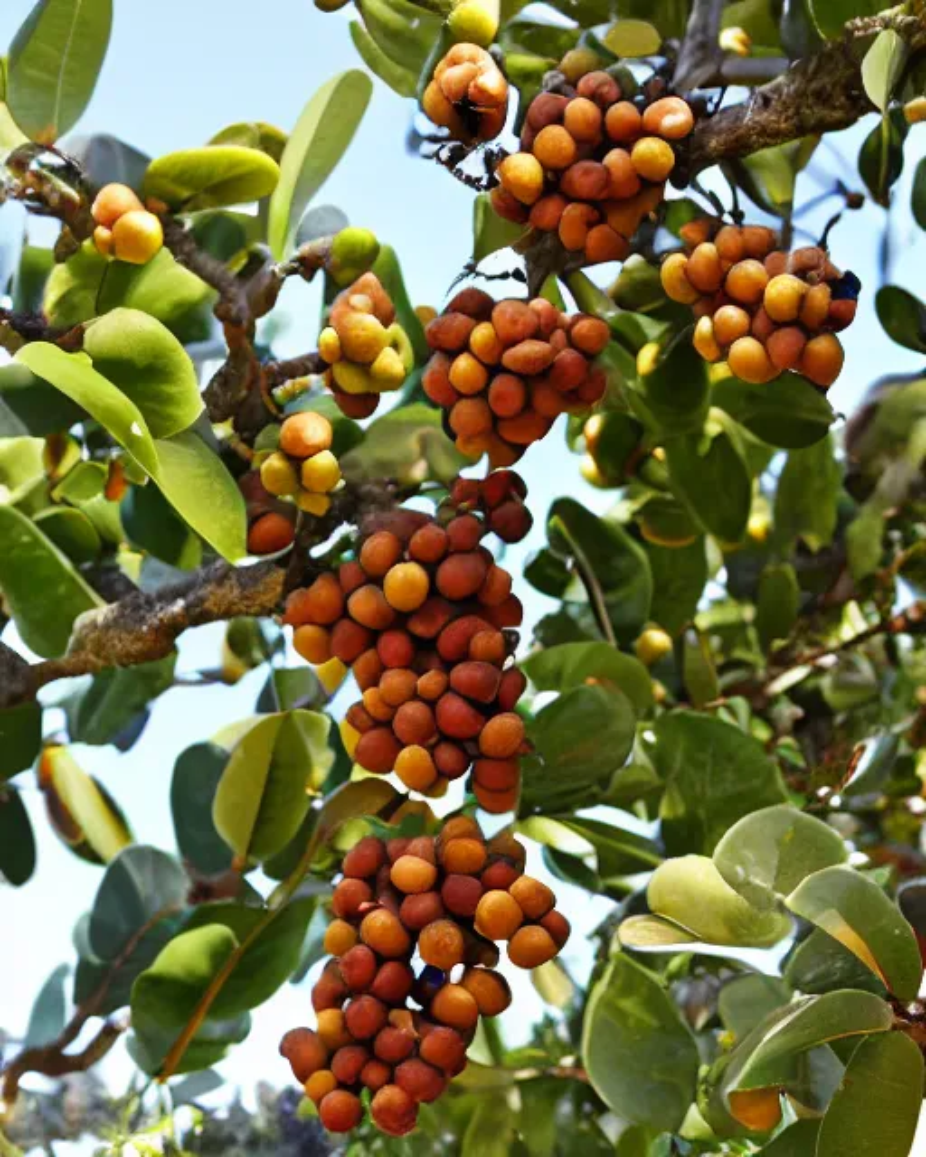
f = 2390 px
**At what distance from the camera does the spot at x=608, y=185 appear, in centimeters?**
The camera is 80.7 centimeters from the spot at x=608, y=185.

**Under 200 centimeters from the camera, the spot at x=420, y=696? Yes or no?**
yes

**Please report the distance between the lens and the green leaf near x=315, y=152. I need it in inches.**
35.0 inches.

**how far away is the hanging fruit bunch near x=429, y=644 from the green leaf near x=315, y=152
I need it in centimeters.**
Around 19.9 centimeters, point to point.

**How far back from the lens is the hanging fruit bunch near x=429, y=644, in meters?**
The depth is 0.819 meters.

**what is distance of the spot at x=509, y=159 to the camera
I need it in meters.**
Maybe 0.815 meters.

